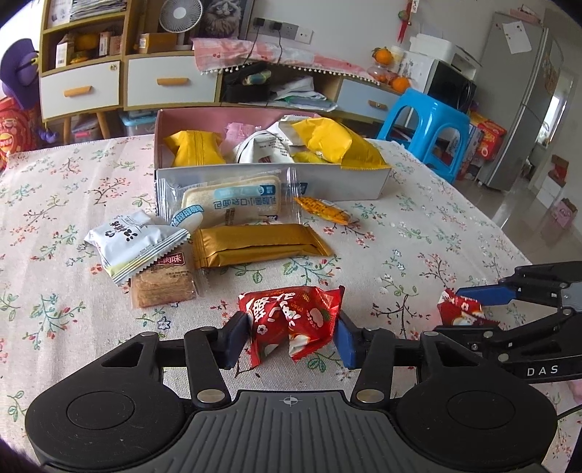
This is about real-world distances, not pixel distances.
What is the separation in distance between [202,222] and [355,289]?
12.9 centimetres

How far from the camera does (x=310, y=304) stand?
0.138m

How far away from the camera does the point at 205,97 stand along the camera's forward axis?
0.920 meters

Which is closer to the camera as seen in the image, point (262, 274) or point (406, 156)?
point (262, 274)

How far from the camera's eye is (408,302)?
0.203 meters

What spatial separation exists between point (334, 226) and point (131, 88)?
1015mm

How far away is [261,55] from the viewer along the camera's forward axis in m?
0.875

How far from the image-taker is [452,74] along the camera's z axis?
1.098 meters

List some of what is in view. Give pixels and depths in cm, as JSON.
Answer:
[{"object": "white-grey packet", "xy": [134, 239], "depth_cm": 16.2}, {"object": "snack box", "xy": [327, 185], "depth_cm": 27.2}, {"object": "blue stool", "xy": [425, 127], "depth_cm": 94.9}, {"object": "small orange packet", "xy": [322, 209], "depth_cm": 23.0}, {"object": "gold bar", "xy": [254, 245], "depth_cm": 20.0}, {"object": "bread packet", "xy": [232, 203], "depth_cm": 20.6}]

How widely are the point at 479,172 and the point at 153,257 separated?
219.9cm

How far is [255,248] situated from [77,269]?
0.145 m

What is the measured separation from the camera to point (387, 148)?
1.705 ft

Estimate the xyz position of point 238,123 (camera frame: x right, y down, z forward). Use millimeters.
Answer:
(-73, -174, 338)

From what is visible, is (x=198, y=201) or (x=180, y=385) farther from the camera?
(x=198, y=201)

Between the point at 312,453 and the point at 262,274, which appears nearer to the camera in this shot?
the point at 312,453

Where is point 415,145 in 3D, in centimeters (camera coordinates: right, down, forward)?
(52.4, -44.9, 100.9)

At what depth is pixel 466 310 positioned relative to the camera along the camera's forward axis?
0.539ft

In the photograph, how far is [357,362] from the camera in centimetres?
9.7
